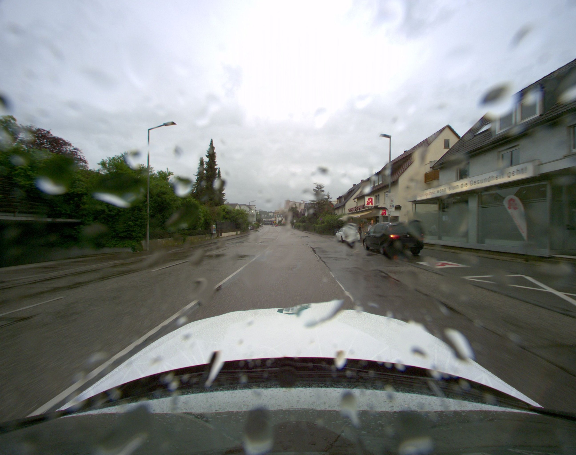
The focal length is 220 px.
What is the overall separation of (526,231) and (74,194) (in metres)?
23.4

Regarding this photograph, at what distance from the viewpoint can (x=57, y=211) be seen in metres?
13.6

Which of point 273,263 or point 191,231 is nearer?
point 273,263

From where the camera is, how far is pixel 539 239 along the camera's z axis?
817cm

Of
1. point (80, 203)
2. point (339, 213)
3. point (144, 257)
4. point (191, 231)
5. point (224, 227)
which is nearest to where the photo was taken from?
point (144, 257)

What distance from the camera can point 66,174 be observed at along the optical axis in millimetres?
13374

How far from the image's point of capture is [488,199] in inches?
443

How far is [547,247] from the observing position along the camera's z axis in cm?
789

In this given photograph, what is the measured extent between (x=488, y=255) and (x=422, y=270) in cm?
457

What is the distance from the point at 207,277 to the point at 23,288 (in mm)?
4559

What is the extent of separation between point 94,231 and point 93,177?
4918 mm

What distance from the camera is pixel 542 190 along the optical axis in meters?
9.84

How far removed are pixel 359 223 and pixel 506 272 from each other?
2310cm

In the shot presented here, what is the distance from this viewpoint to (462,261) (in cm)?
847

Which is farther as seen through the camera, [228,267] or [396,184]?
[396,184]

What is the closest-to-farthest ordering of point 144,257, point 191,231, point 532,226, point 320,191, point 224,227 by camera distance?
point 532,226, point 144,257, point 191,231, point 224,227, point 320,191

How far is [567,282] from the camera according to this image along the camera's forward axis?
516cm

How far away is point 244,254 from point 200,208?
49.4 ft

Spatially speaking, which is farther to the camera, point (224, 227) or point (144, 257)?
point (224, 227)

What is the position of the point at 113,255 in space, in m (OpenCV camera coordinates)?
(-11.34, 1.86, 13.71)

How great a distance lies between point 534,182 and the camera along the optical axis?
8.98 m

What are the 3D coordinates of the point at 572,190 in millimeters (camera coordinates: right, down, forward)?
(11426, -1422, 8786)

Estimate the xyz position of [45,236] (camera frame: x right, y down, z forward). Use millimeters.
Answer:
(-15317, 617, 13401)
